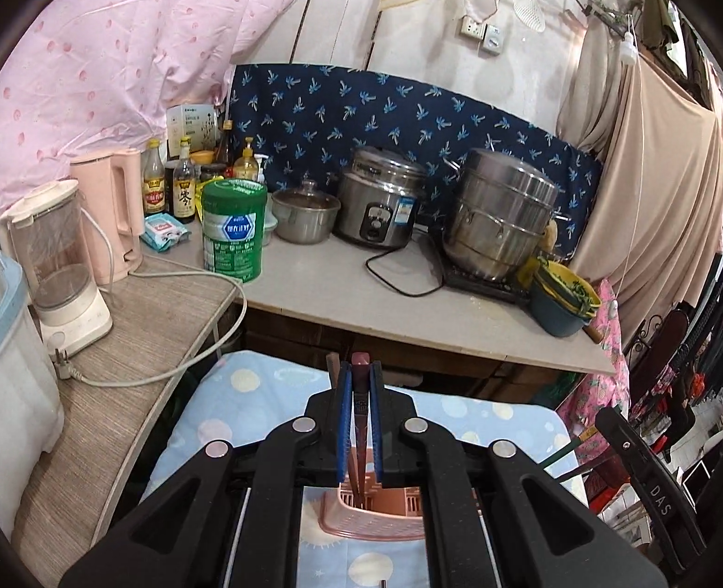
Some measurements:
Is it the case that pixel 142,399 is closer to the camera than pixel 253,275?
yes
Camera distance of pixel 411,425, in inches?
3.1 inches
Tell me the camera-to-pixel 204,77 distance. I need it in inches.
23.5 inches
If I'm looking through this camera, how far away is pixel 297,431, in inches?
3.0 inches
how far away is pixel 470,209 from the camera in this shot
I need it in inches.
25.7 inches
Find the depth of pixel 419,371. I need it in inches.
30.5 inches
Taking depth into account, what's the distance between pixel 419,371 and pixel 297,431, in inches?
29.3 inches
